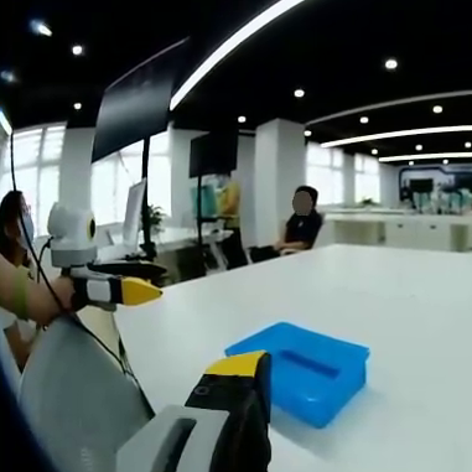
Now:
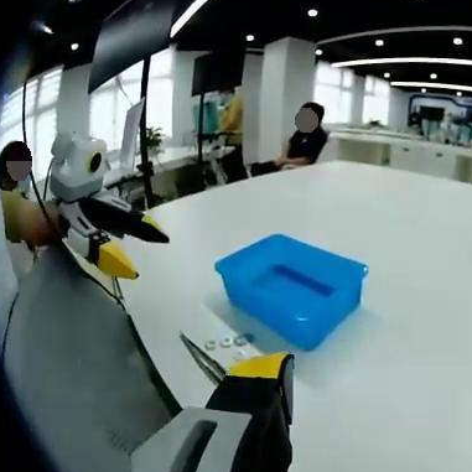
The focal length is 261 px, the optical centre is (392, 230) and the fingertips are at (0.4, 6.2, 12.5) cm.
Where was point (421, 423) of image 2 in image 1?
out of view
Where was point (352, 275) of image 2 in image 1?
[355, 357]
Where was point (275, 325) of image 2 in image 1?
[286, 405]
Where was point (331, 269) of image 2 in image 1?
[335, 353]
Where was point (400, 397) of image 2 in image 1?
[409, 463]
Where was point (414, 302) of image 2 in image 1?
[417, 378]
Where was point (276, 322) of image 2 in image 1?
[287, 403]
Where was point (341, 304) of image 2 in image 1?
[347, 384]
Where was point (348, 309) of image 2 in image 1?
[355, 389]
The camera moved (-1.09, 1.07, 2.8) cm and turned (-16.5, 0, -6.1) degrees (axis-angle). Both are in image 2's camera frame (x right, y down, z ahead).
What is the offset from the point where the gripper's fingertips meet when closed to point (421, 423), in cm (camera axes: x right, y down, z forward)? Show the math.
In image 1: out of view, so can't triangulate
Depth by eye ≈ 18.3 cm
Right of the camera ≈ 2.6 cm
Down from the camera ≈ 16.9 cm
From the fingertips = (right, down, depth) - fingertips = (2.6, 16.9, 18.3) - (0.4, 6.2, 12.5) = (2.2, 10.7, 5.8) cm
Between the fingers? no
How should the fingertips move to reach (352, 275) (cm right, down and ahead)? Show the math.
In image 1: (355, 357)
Lens distortion: too large to triangulate
Depth by eye ≈ 32.0 cm
Right of the camera = (x - centre x) × depth / focal length = (352 - 392) × 32.0 / 261 = -4.9 cm
Down from the camera = (y - centre y) × depth / focal length = (275 - 230) × 32.0 / 261 = 5.5 cm
From the fingertips = (right, down, depth) - fingertips = (-4.9, 5.5, 32.0) - (0.4, 6.2, 12.5) = (-5.3, -0.7, 19.5) cm
Between the fingers? no
